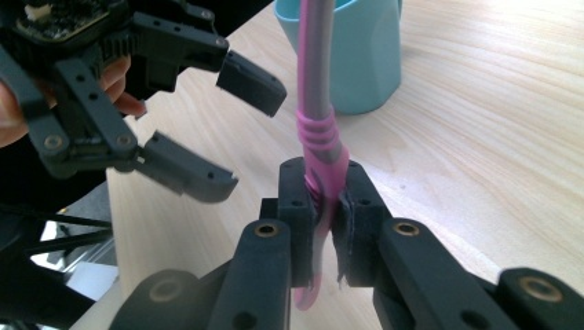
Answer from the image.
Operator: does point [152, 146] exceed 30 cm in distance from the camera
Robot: no
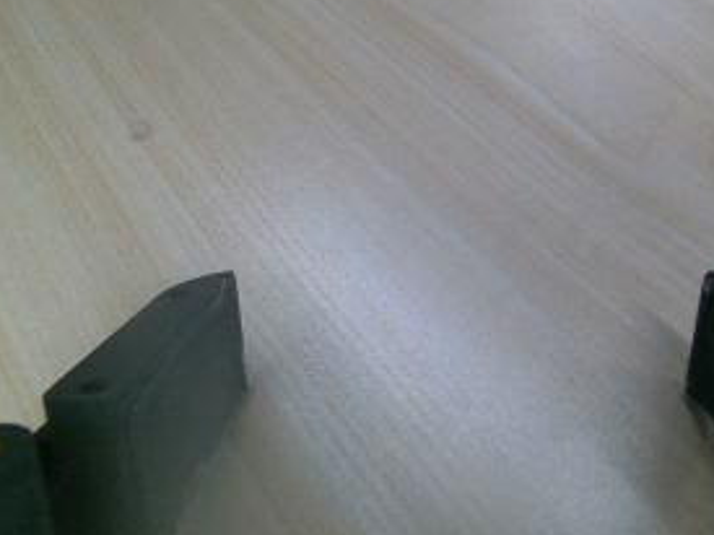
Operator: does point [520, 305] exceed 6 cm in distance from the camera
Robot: yes
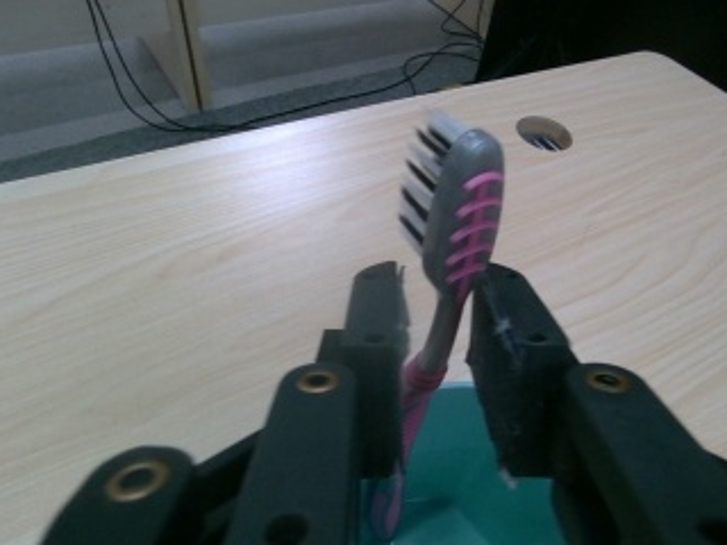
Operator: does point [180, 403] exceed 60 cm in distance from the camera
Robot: no
